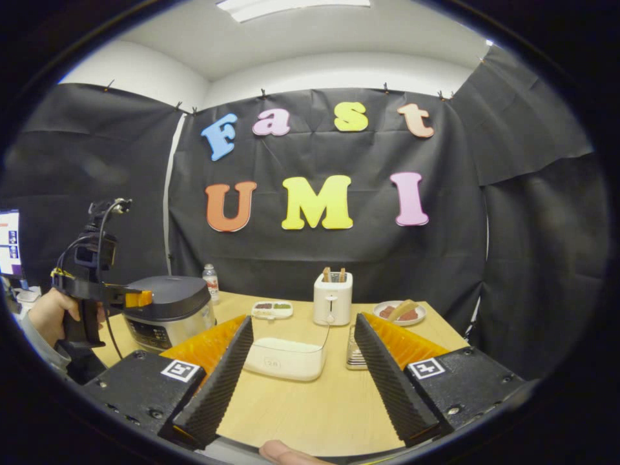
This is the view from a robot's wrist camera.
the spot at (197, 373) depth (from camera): 5.9 cm
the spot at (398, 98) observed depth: 97.9 cm
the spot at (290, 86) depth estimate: 117.7 cm
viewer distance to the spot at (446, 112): 87.8 cm
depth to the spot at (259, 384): 32.9 cm
